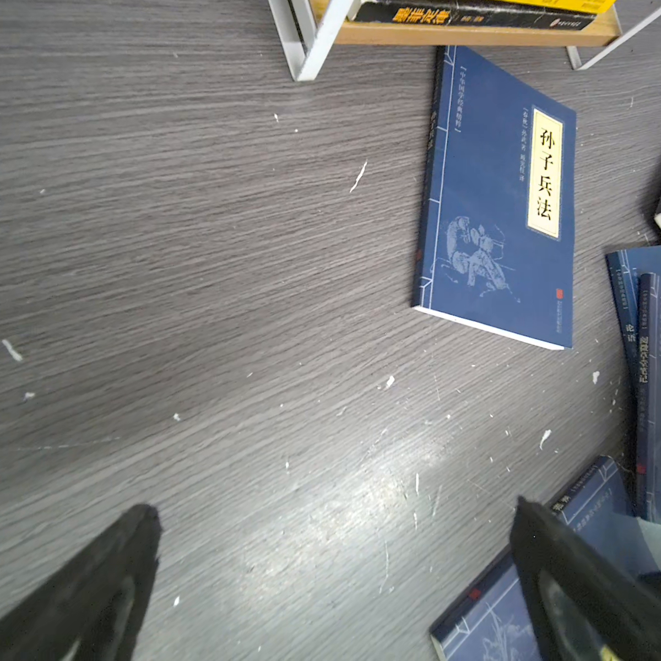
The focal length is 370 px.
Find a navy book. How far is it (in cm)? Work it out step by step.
Location: (494, 258)
Edges: (491, 331), (514, 77)
Apparent size = √((514 − 491)² + (331 − 77)²) = 255 px
Real size ≈ 18.7 cm
Depth = focal length × real size ÷ apparent size = 370 × 18.7 ÷ 255 = 27.1 cm
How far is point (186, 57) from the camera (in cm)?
19.0
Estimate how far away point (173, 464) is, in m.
0.165
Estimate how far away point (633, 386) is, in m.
0.311
